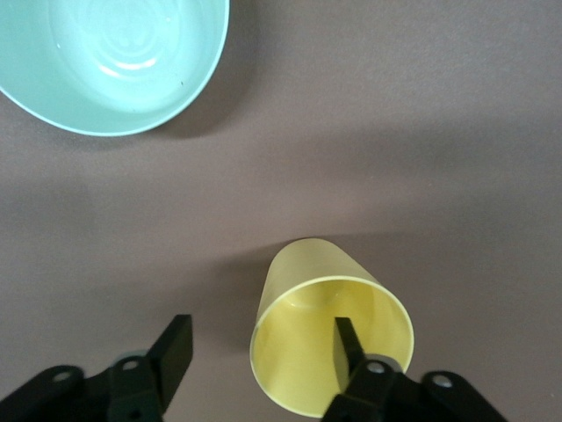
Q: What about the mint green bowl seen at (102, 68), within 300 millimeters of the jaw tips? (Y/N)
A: Y
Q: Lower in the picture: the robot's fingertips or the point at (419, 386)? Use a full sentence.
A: The point at (419, 386) is lower in the picture.
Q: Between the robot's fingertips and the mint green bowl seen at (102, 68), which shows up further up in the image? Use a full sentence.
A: The mint green bowl seen at (102, 68) is further up in the image.
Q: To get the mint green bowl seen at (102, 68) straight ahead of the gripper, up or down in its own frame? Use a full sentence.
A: In the tool frame, the vertical direction toward the mint green bowl seen at (102, 68) is up.
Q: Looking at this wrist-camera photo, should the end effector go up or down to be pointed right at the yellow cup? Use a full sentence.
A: In my own camera frame, to point at the yellow cup I have to go up.
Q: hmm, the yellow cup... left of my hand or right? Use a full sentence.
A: In the photo, the yellow cup is found to the right of the gripper.
